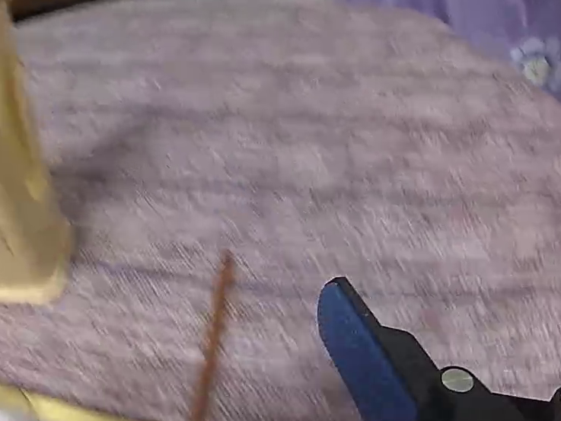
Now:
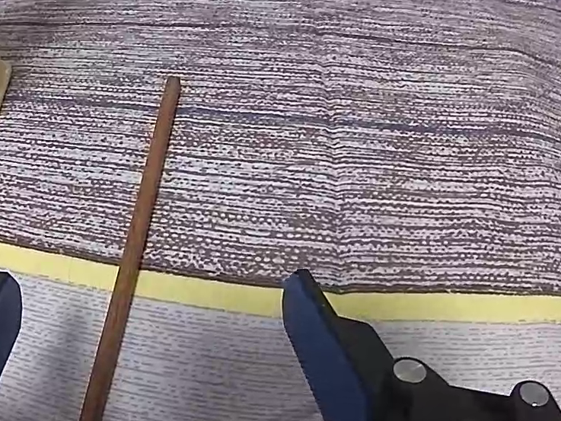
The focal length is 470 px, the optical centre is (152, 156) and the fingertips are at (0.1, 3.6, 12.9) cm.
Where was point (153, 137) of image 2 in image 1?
[211, 316]
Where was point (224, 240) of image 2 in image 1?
[273, 415]
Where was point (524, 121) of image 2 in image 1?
[536, 276]
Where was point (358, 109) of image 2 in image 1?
[390, 280]
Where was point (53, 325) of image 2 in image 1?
out of view
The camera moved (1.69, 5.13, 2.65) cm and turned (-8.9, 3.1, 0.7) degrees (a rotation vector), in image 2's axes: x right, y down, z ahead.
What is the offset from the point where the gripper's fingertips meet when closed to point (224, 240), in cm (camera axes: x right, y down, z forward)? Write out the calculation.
Same point in image 1: (273, 415)
Lens distortion: too large to triangulate
Depth: about 16.9 cm
Right of the camera = (x - centre x) * depth / focal length = (224 - 152) * 16.9 / 470 = 2.6 cm
Down from the camera = (y - centre y) * depth / focal length = (240 - 156) * 16.9 / 470 = 3.0 cm
Offset = (right, down, depth) - fingertips = (2.6, 3.0, 16.9) - (0.1, 3.6, 12.9) = (2.5, -0.6, 4.0) cm
Between the fingers? no
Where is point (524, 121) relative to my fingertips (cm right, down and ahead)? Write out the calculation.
Same point in image 1: (536, 276)
Lens distortion: too large to triangulate
Depth: about 18.0 cm
Right of the camera: about 18.6 cm
Down from the camera: about -1.8 cm
Offset = (right, down, depth) - fingertips = (18.6, -1.8, 18.0) - (0.1, 3.6, 12.9) = (18.5, -5.4, 5.1) cm
Between the fingers? no
